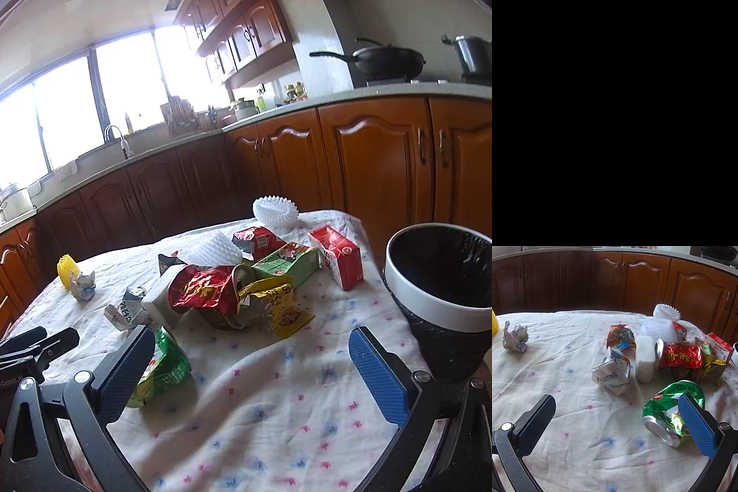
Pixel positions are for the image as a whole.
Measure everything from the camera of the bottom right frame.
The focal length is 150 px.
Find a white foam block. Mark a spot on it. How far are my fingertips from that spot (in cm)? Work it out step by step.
Where the fingertips would meet: pixel (615, 391), depth ≈ 13.1 cm
White foam block: pixel (645, 360), depth ≈ 22.0 cm
Forward = object depth - fingertip depth = 22.0 - 13.1 = 8.9 cm
Right of the fingertips ≈ 4.4 cm
Down from the fingertips ≈ -2.3 cm
Total distance = √(forward² + right² + down²) = √(8.9² + 4.4² + (-2.3)²) = 10.2 cm
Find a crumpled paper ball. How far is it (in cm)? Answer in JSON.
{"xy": [515, 339], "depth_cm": 25.9}
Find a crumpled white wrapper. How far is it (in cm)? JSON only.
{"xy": [612, 373], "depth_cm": 20.0}
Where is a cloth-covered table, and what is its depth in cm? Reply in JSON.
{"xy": [526, 386], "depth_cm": 20.8}
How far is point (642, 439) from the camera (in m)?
0.162
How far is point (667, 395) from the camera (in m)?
0.188
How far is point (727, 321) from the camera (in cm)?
66.0
